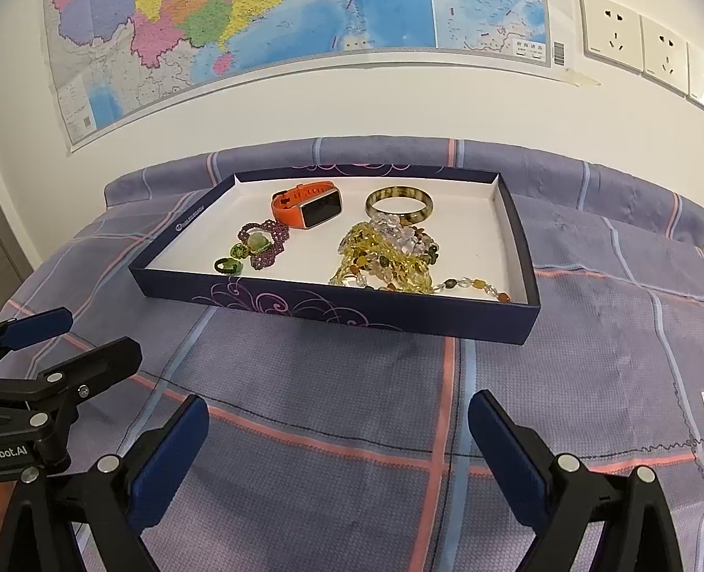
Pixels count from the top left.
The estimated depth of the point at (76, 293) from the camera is 0.26 m.
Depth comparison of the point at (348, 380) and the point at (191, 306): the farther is the point at (191, 306).
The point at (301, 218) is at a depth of 0.27 m.
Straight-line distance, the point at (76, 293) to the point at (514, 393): 0.41 m.
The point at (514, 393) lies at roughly 0.14 m from the camera.
